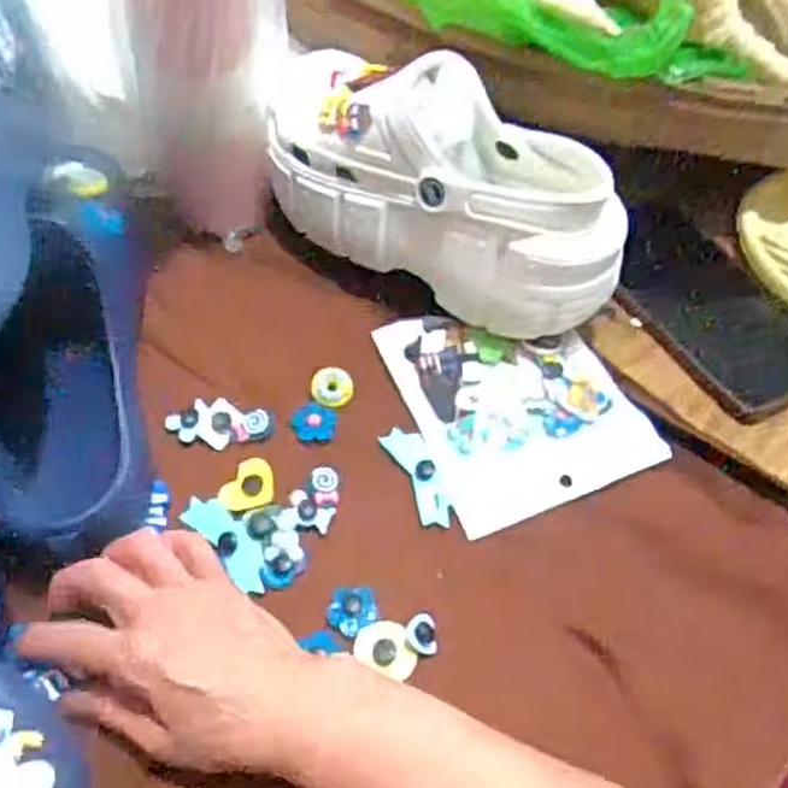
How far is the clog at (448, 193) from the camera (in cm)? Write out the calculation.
Endpoints: (275, 96), (620, 275)
Real size ~ 22.5 cm
Size in pixels = sqrt((620 - 275)**2 + (275 - 96)**2) = 389 px
Focal length ~ 870 px
Depth = focal length * real size / size in pixels = 870 * 22.5 / 389 = 50.3 cm
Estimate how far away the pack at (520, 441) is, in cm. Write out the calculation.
Endpoints: (418, 317), (516, 525)
Real size ~ 13.0 cm
Size in pixels = sqrt((516 - 418)**2 + (525 - 317)**2) = 230 px
Depth = focal length * real size / size in pixels = 870 * 13.0 / 230 = 49.2 cm
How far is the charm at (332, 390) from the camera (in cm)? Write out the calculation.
Endpoints: (310, 387), (354, 387)
Real size ~ 2.6 cm
Size in pixels = 354 - 310 = 44 px
Depth = focal length * real size / size in pixels = 870 * 2.6 / 44 = 51.4 cm
